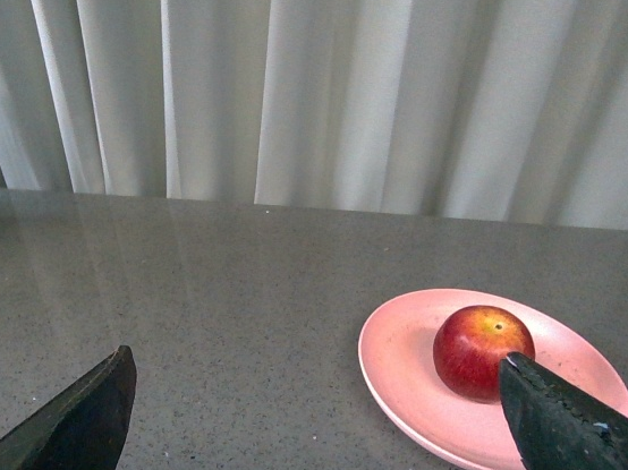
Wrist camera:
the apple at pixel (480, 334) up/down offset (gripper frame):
15.8 centimetres down
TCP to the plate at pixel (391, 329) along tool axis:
29.6 centimetres
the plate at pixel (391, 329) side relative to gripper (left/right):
Right
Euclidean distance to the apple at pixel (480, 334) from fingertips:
30.9 centimetres
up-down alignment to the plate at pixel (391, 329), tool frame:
21.6 centimetres down
